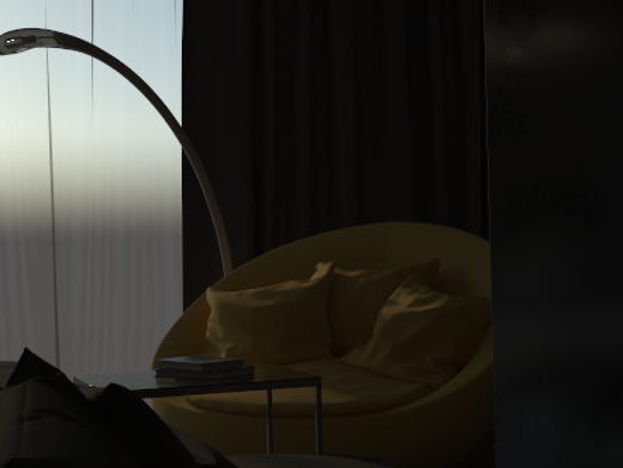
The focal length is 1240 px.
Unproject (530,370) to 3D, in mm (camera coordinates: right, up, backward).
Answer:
(75, -46, -420)

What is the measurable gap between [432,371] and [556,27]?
409 centimetres

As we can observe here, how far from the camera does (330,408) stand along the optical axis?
14.0 ft

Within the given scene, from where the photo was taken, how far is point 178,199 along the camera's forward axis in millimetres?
6636

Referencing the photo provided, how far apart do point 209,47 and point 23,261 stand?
1.45 m

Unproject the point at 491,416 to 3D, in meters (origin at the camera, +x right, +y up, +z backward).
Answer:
(0.64, -0.65, -4.37)

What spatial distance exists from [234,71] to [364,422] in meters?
2.72

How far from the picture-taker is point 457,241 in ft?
16.6

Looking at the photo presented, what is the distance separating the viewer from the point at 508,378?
1.43ft

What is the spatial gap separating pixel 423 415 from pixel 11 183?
292 cm

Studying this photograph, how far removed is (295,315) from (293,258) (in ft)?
1.87

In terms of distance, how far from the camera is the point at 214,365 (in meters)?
3.42

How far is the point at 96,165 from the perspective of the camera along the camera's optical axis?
21.4 ft

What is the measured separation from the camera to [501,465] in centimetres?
44

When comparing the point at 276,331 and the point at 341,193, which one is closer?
the point at 276,331

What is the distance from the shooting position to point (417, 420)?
420 cm

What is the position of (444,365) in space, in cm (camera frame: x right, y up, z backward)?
(48, -48, -449)

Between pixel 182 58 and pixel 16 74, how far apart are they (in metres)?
0.85

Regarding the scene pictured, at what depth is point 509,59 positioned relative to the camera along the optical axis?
43cm
